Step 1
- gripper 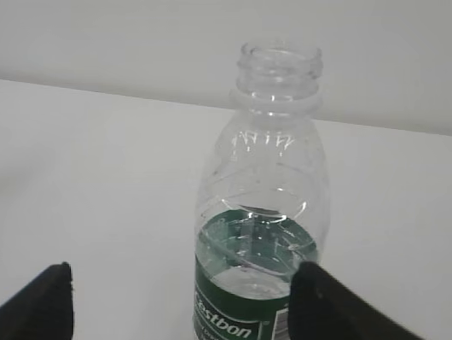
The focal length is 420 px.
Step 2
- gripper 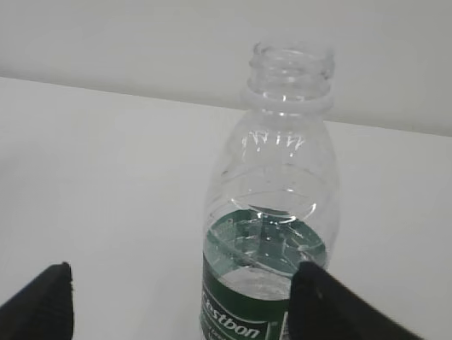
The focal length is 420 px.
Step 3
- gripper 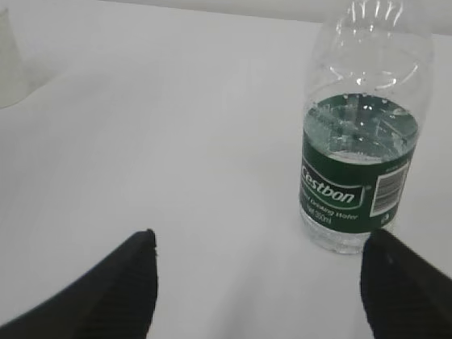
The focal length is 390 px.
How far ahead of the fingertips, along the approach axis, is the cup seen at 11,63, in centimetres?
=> 29.0 cm
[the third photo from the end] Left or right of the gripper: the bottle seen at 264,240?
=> right
